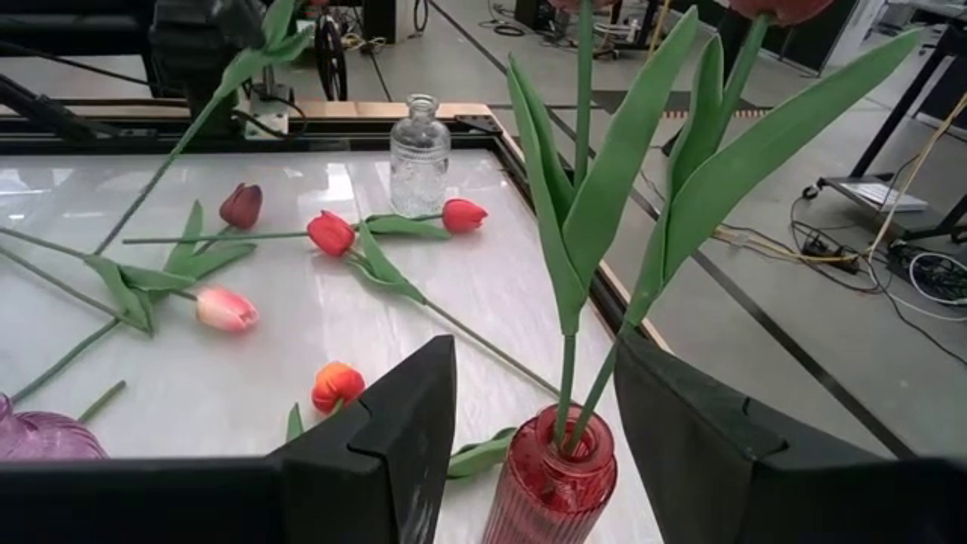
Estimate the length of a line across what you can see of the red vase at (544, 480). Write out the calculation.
Real size ≈ 4.9 cm
Opposite edges: (501, 468), (609, 498)
Apparent size = √((609 - 501)² + (498 - 468)²) = 112 px
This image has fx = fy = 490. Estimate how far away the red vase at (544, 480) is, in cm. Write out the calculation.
Depth = focal length × real size / apparent size = 490 × 4.9 / 112 = 21.4 cm
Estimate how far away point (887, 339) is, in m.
1.873
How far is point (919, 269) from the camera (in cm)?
222.0
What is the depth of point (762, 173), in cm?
15.1
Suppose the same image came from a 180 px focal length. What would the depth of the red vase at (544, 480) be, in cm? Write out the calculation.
Depth = focal length × real size / apparent size = 180 × 4.9 / 112 = 7.9 cm
